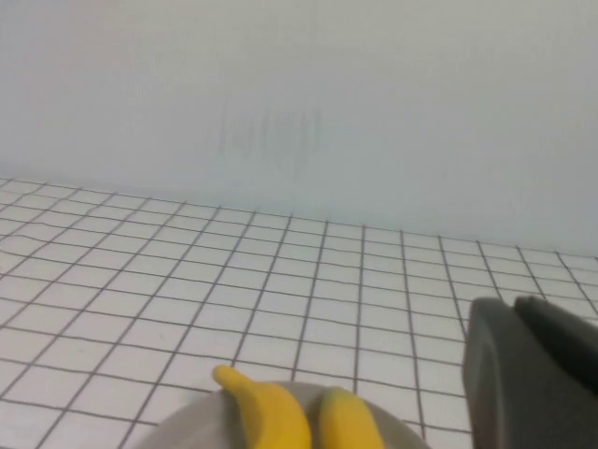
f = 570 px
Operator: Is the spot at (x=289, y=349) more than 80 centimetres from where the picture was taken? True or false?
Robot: false
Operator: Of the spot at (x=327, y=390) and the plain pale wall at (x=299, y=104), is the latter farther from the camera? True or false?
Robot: true
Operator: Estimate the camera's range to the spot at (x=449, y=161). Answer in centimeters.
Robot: 70.2
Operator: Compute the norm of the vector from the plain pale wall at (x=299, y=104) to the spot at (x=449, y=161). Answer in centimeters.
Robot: 19.8
